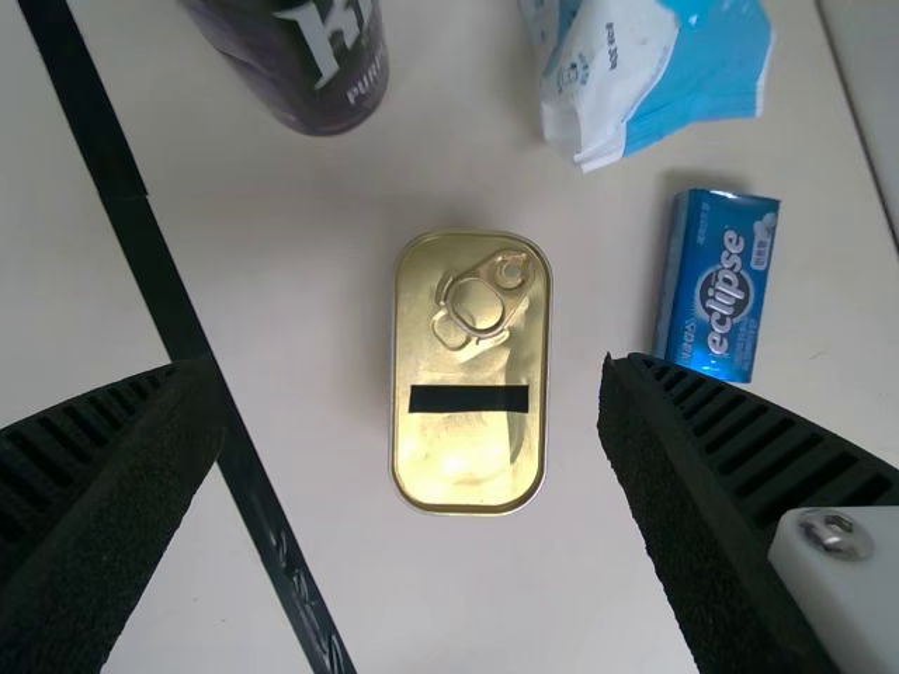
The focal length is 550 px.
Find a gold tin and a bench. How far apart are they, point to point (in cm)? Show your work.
Gold tin: at (469, 362), depth ≈ 18.5 cm
Bench: at (316, 421), depth ≈ 24.3 cm
Gap in the image plane ≈ 7.2 cm
Depth gap = 24.3 - 18.5 = 5.8 cm
Straight-line distance = √(gap in the image plane² + depth gap²) = √(7.2² + 5.8²) = 9.2 cm
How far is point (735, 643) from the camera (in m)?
0.062
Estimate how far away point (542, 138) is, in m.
0.239
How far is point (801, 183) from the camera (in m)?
0.245
